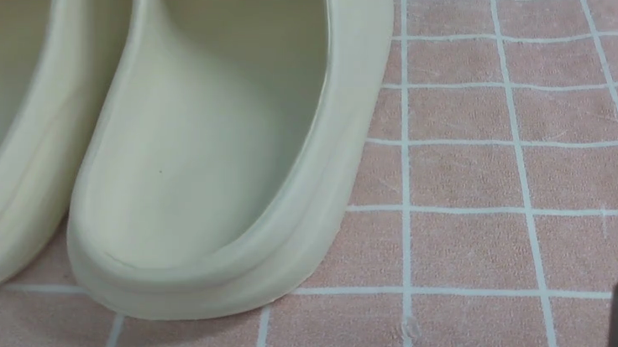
Say the depth of the surface at column 557, row 34. Answer in cm.

47 cm

Between the surface at column 348, row 255 and the surface at column 159, row 29, what's the distance (cm)?

15 cm

What's the distance from my viewpoint to the surface at column 159, row 29 (cm)?

39 cm

So how far away from us is the surface at column 167, row 235 in this picture (cm)?

34 cm

So how far away from us is the surface at column 348, row 255 in this picture (cm)?

35 cm

Report the depth value at the surface at column 492, row 8. Answer in cm.

50 cm

Depth estimate for the surface at column 510, row 157, please. Answer in cm.

39 cm

